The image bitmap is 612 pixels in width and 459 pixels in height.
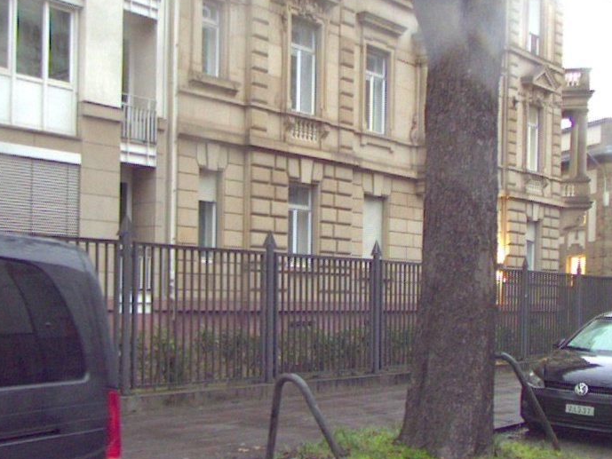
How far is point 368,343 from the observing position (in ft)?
48.5

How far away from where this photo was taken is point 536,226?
31.7m

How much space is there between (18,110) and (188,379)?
7.46m

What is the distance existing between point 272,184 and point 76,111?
5454mm

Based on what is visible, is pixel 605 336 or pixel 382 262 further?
pixel 382 262

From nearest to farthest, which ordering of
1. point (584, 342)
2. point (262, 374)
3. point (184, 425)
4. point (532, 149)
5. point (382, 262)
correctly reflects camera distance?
point (184, 425) < point (584, 342) < point (262, 374) < point (382, 262) < point (532, 149)

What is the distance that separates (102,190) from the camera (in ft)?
56.1

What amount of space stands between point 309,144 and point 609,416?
1307cm

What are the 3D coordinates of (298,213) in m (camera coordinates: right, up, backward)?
(-0.24, 0.38, -21.89)

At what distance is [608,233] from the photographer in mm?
42532

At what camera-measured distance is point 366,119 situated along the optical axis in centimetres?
2399

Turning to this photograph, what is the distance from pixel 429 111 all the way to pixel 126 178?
12086 mm

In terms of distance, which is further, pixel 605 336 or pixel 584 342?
pixel 605 336

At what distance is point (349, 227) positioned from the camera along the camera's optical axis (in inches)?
905

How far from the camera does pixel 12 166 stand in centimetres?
1559

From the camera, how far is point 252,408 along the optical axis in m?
10.6

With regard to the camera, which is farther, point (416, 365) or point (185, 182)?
point (185, 182)

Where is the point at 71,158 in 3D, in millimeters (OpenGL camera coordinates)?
(-4470, 1311, -16554)

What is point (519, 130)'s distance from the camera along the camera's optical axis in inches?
1199

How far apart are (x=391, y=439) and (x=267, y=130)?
541 inches

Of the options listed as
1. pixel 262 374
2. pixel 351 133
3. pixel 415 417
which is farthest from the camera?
pixel 351 133

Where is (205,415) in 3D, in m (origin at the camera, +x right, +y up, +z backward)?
(-1.14, -2.01, -9.78)

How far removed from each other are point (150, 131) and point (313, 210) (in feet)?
18.1
